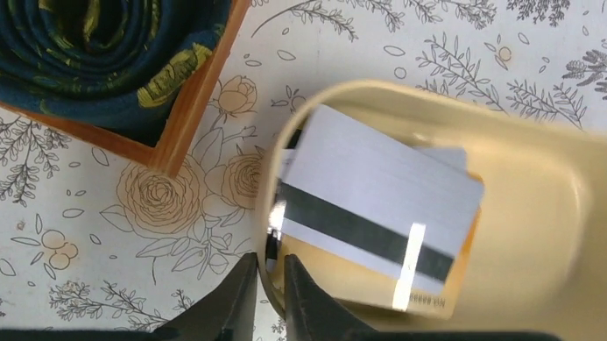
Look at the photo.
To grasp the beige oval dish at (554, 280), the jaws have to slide right.
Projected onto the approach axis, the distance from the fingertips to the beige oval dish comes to 2.2 cm.
